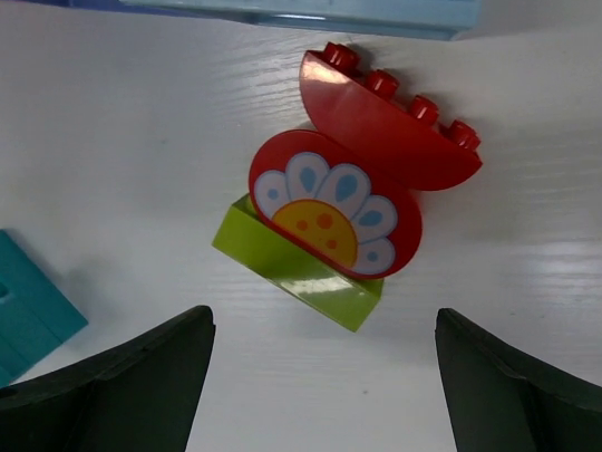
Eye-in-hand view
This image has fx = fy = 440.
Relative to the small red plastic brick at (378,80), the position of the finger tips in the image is lower.
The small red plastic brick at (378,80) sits 78 millimeters from the gripper's fingertips.
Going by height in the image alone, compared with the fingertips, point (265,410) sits lower.
